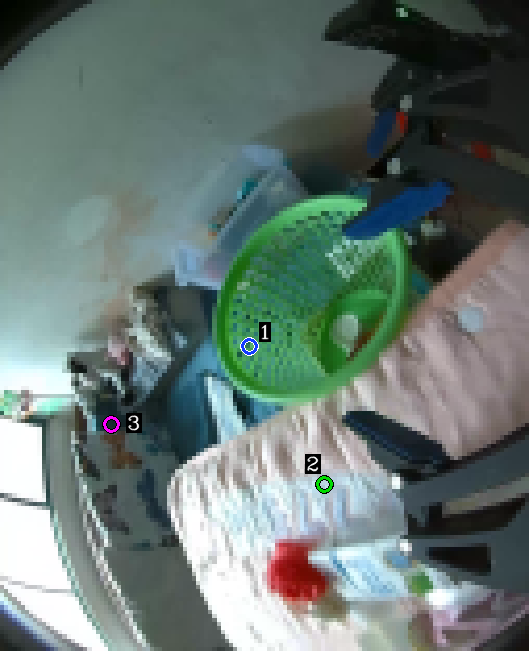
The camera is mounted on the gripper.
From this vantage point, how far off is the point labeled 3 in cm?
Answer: Approximately 96.6 centimetres
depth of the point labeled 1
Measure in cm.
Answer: Approximately 36.4 centimetres
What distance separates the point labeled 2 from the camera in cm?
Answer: Approximately 19.9 centimetres
